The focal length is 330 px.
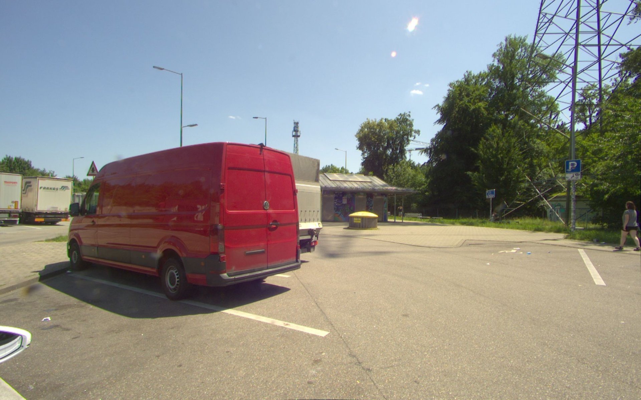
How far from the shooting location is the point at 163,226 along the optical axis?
5644 millimetres

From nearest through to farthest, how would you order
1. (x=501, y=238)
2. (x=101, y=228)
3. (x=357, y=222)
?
(x=101, y=228) → (x=501, y=238) → (x=357, y=222)

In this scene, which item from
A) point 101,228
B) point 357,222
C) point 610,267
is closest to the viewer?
point 101,228

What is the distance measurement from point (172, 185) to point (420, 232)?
16.3 m

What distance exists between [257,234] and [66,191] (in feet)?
104

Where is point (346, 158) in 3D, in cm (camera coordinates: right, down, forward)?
(490, -890, 6300)

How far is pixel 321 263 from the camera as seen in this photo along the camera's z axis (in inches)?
360

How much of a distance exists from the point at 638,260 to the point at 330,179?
22.7m

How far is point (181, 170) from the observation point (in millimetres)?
5483

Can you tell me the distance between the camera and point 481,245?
1354 cm

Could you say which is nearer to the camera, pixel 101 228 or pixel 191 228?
pixel 191 228

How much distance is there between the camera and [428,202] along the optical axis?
58.0 metres

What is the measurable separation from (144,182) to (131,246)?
1.24 m

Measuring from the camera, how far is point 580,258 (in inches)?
391

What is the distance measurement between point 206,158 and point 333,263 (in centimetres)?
498

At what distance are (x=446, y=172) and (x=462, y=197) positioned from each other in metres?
4.42

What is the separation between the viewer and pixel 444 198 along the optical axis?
53.3m

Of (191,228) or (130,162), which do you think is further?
(130,162)

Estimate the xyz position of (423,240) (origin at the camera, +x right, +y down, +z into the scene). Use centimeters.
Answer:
(487, 157, 1560)

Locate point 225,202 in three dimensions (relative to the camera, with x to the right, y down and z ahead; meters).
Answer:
(-1.44, -0.05, 4.92)

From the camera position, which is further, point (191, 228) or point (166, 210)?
point (166, 210)

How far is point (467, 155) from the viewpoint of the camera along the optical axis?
51.7 metres

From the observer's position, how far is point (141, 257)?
240 inches
